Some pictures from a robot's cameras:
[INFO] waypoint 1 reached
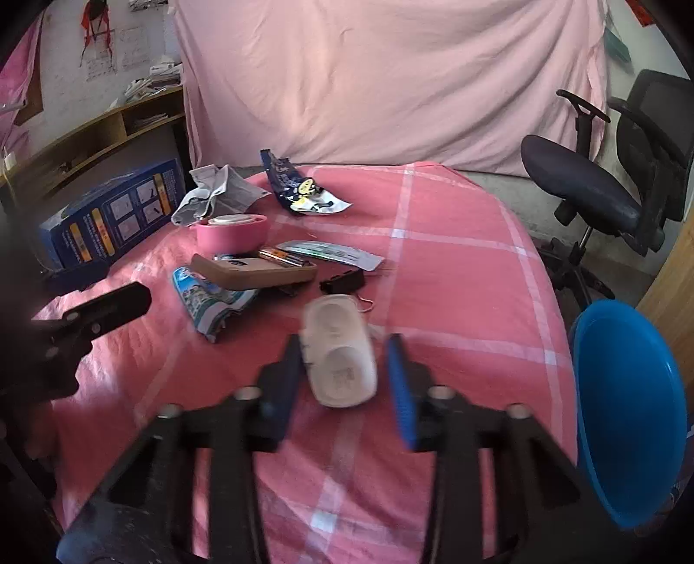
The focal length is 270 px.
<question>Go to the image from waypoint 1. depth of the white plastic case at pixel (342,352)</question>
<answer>Close to 10.9 centimeters.</answer>
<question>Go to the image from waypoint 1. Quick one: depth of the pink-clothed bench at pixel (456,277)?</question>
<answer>Estimated at 15.9 centimeters.</answer>
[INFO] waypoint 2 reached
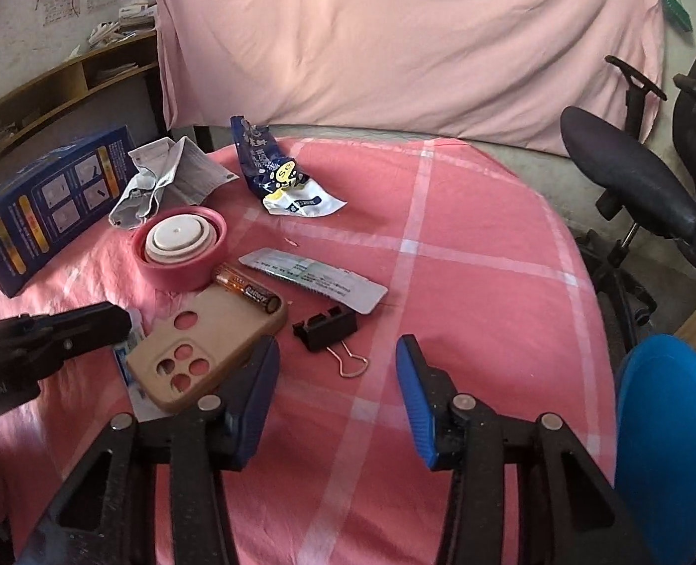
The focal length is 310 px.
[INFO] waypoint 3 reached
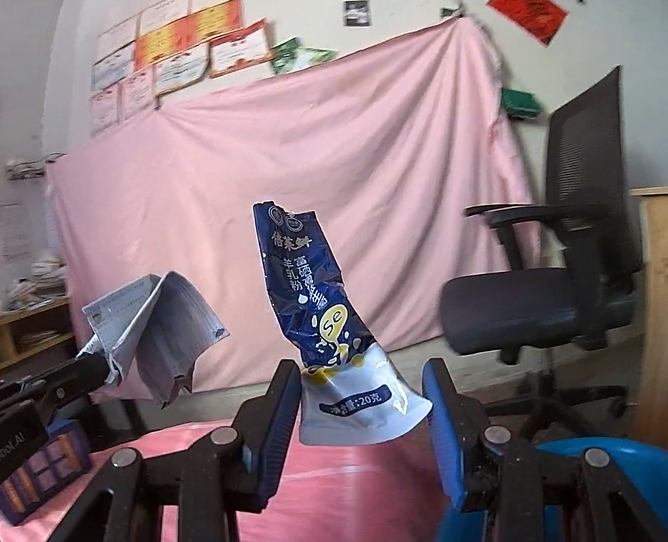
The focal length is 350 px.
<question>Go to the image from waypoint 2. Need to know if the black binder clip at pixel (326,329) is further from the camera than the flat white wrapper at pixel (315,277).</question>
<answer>Nope.</answer>
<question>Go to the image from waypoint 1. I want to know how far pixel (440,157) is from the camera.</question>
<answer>Pixel (440,157) sits about 94.8 centimeters away.</answer>
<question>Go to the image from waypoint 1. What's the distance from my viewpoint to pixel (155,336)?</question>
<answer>That's 13.4 centimeters.</answer>
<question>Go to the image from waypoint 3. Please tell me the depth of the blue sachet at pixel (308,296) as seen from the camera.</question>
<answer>15.0 centimeters.</answer>
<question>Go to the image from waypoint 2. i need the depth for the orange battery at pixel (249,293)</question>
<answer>Roughly 14.0 centimeters.</answer>
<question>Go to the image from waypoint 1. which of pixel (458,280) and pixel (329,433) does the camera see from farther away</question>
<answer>Pixel (458,280) is further.</answer>
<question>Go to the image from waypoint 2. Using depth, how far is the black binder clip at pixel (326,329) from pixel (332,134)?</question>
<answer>roughly 112.4 centimeters</answer>
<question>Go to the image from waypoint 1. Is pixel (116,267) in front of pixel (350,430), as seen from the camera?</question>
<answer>Nope.</answer>
